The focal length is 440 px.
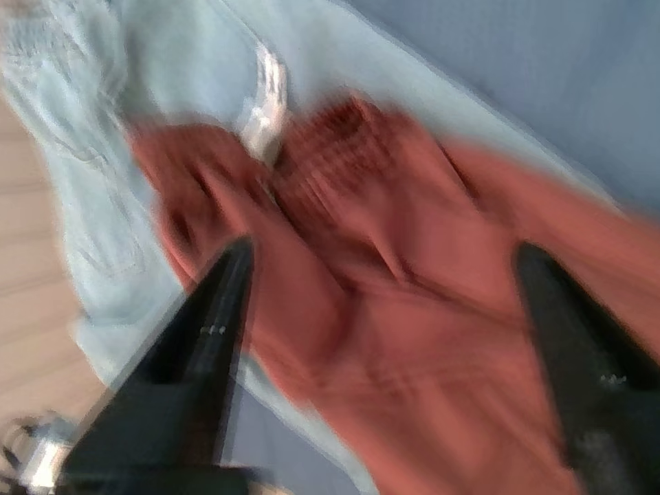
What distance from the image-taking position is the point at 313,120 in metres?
0.31

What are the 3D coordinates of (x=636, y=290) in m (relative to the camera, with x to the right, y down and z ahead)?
(0.169, 0.024, 0.234)

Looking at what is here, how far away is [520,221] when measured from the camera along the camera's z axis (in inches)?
10.01

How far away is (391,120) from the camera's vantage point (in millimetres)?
288

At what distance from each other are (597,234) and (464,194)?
0.08m

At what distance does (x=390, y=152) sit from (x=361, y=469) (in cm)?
24.6

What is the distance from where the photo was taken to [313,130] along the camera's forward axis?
12.27 inches

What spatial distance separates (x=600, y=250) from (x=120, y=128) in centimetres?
41.4

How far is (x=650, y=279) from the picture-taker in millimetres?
228

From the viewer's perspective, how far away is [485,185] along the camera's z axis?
263 millimetres

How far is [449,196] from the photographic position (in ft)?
0.89

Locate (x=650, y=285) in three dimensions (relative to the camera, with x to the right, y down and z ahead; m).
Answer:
(0.173, 0.021, 0.229)

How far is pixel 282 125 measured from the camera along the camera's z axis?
32.7 cm
